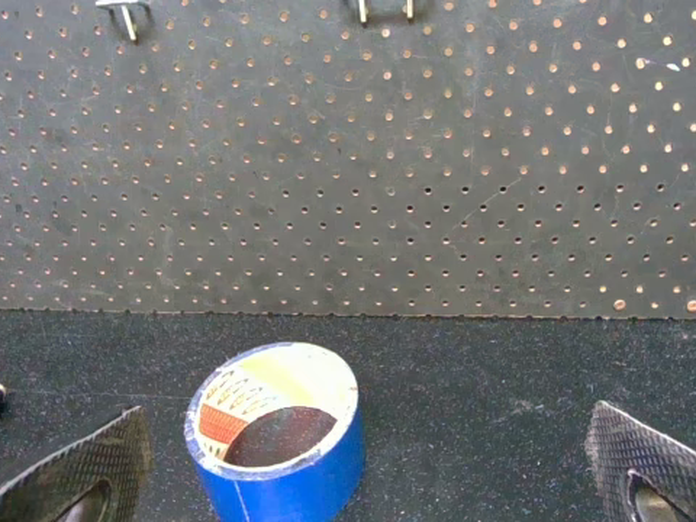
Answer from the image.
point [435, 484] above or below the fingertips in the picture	below
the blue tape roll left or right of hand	left
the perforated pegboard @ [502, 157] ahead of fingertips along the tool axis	0.245 metres
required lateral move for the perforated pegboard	right
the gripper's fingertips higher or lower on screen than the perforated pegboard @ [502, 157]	lower
